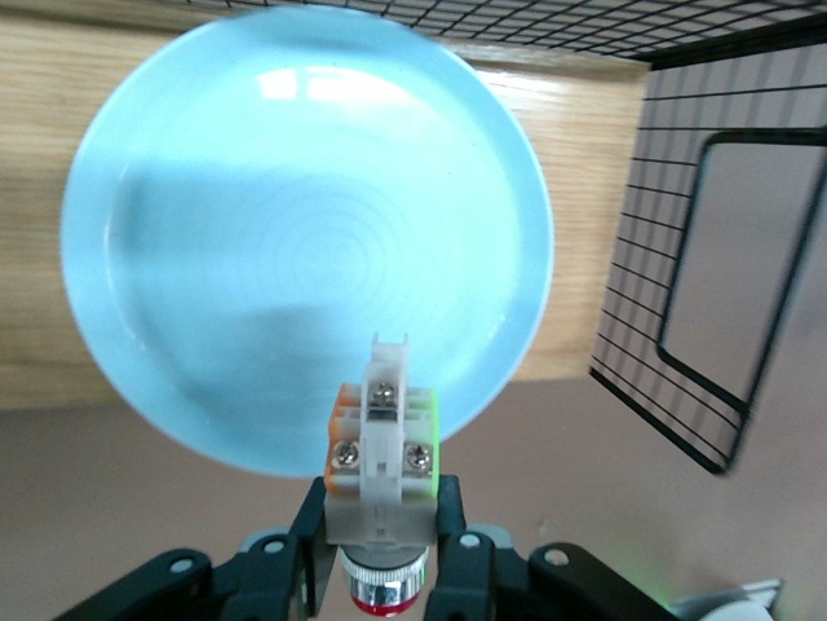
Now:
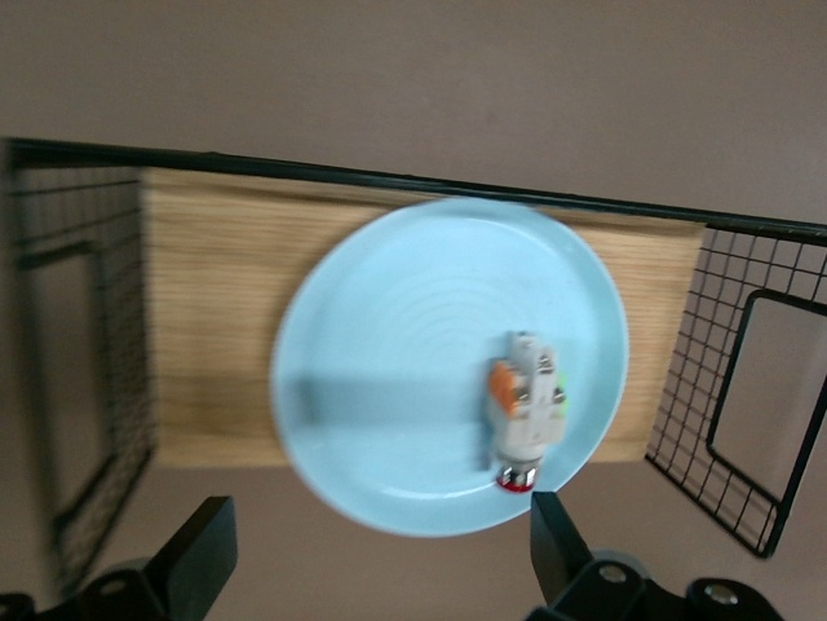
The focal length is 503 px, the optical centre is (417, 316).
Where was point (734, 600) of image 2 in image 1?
on the gripper
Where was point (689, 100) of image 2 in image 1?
out of view
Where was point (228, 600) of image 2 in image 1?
hidden
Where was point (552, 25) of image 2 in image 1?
out of view
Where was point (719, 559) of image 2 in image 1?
[689, 488]
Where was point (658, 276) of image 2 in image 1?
[591, 138]
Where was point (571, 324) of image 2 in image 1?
[482, 200]
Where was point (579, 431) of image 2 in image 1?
[504, 337]
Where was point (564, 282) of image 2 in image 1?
[466, 143]
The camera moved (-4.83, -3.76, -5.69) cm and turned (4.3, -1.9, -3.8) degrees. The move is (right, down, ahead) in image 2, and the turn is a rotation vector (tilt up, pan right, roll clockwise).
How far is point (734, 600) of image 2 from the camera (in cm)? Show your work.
Match in image 1: it moves with the camera, so can't triangulate
Depth ≈ 9.3 cm
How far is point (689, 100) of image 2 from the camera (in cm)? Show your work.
Match in image 1: out of view, so can't triangulate
Depth ≈ 42.5 cm
